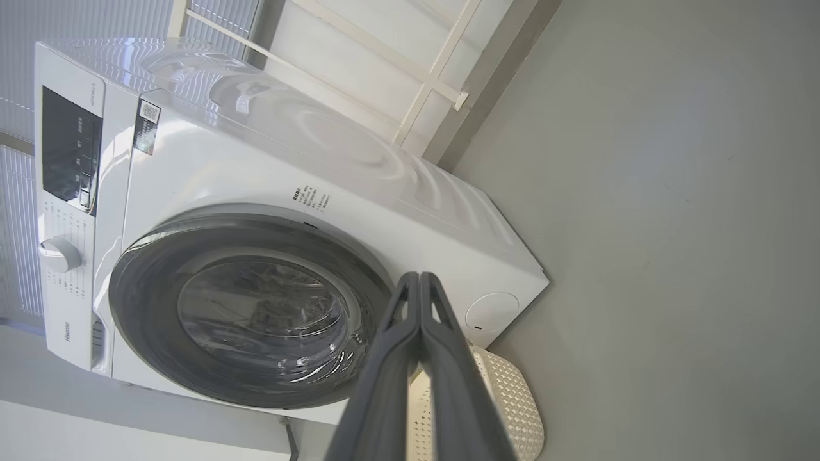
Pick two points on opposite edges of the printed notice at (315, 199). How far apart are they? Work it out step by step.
Real size ≈ 4.5 cm
Opposite edges: (296, 189), (326, 205)
Size in pixels = √((326 − 296)² + (205 − 189)²) = 34 px
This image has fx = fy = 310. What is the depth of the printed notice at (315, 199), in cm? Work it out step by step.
Distance from the camera = focal length × real size ÷ size in pixels = 310 × 4.5 ÷ 34 = 41.0 cm
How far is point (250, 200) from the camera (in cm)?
41.3
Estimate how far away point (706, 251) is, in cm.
37.9
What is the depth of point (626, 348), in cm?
42.5
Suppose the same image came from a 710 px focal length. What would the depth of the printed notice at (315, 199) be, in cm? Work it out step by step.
Distance from the camera = focal length × real size ÷ size in pixels = 710 × 4.5 ÷ 34 = 94.0 cm
